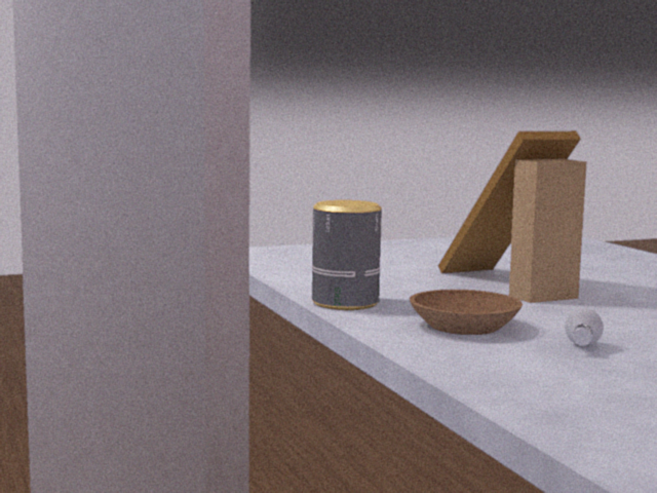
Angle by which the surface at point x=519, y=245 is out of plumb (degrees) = 0
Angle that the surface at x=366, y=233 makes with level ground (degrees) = 90
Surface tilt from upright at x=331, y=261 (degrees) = 0
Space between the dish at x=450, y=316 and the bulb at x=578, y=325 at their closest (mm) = 47
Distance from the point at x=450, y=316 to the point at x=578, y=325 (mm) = 117
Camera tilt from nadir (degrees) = 80
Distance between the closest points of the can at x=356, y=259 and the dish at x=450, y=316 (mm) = 56
